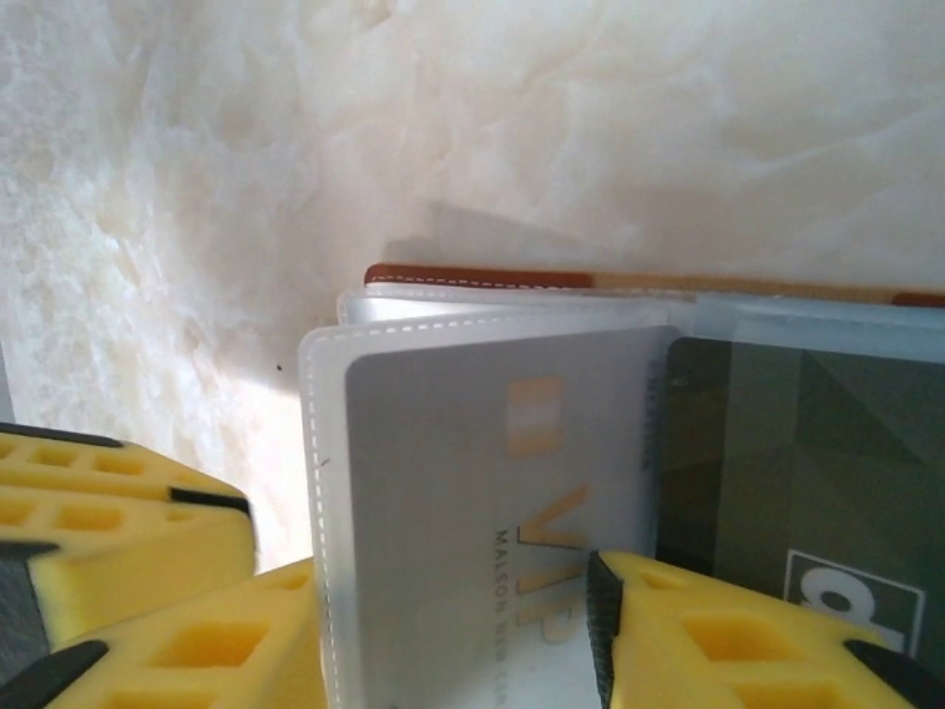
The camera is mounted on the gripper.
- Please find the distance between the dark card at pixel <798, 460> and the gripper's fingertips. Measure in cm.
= 5.1
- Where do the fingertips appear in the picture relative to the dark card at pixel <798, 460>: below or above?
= Below.
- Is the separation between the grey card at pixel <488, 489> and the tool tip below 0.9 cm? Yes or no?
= No.
